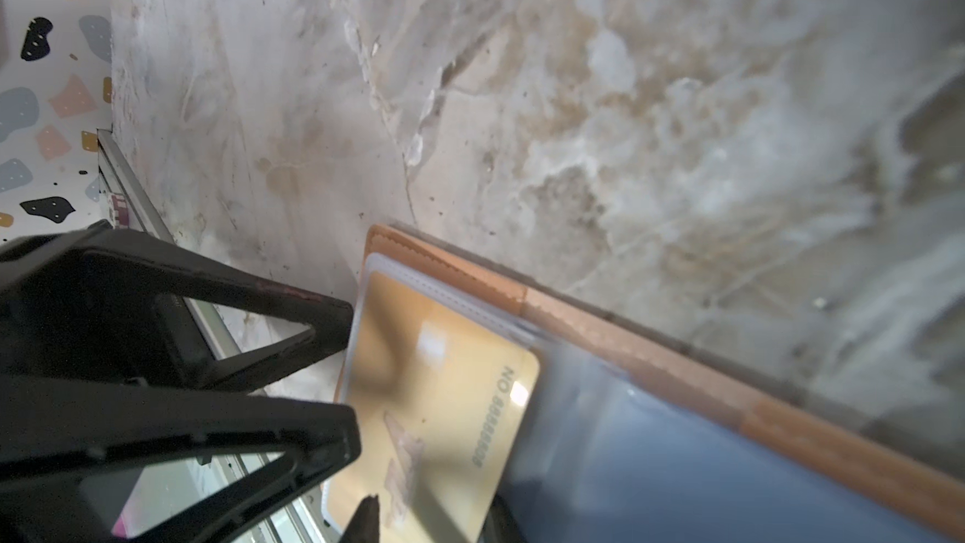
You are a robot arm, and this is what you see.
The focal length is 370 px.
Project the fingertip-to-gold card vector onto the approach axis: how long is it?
0.6 inches
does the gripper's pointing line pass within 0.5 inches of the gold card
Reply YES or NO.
NO
